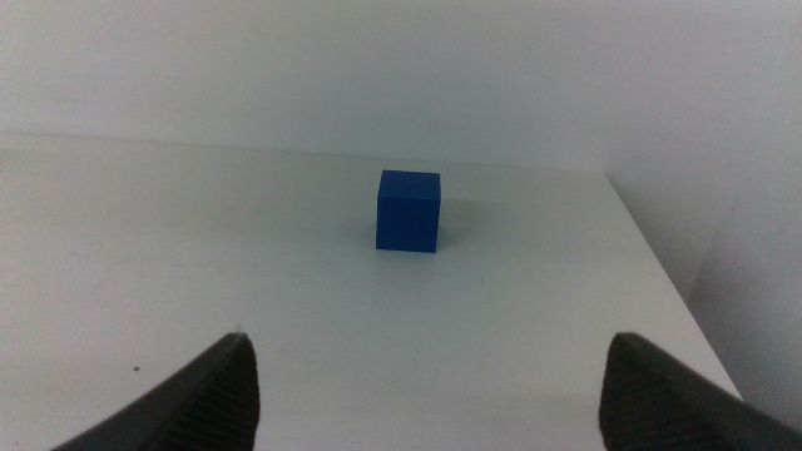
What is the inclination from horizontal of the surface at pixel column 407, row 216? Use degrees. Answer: 87
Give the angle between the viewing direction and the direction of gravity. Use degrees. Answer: 61
